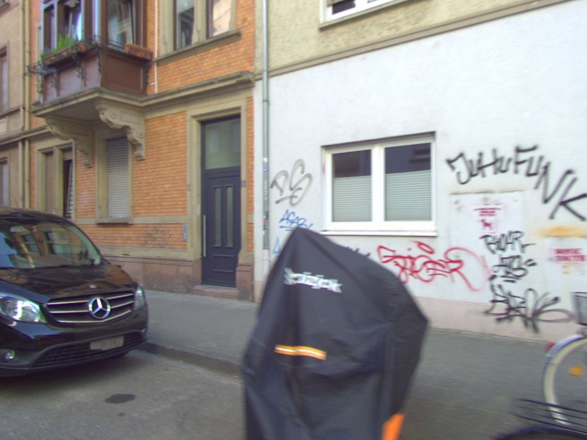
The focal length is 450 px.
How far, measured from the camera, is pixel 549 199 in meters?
5.24

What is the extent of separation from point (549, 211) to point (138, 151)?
7.86m

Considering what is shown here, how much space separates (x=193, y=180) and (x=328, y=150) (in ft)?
10.1

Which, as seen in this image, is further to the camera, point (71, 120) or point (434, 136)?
point (71, 120)

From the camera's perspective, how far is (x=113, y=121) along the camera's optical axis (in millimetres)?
9279

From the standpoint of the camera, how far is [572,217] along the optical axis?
5.13 m

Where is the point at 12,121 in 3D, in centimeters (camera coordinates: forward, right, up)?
(1375, -858, 293)

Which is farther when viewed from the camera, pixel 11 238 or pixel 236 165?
pixel 236 165

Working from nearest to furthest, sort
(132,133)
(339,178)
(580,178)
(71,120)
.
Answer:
(580,178) < (339,178) < (132,133) < (71,120)

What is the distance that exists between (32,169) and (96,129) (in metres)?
3.58

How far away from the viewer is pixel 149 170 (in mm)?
9706

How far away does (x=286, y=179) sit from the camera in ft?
24.7

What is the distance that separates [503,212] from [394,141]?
178 centimetres

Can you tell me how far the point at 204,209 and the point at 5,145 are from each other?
8.92 metres

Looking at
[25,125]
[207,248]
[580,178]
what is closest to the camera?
[580,178]

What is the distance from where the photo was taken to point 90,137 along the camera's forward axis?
1106 cm

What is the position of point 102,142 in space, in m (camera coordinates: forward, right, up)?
(10.94, -4.65, 1.83)

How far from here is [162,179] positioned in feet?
31.0

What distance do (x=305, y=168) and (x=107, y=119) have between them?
180 inches

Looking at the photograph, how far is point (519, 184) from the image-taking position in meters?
5.43

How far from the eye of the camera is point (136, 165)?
9.97 m

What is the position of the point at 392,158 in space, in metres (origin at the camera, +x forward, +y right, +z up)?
(11.52, 2.51, 1.53)

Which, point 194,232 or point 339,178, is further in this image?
point 194,232
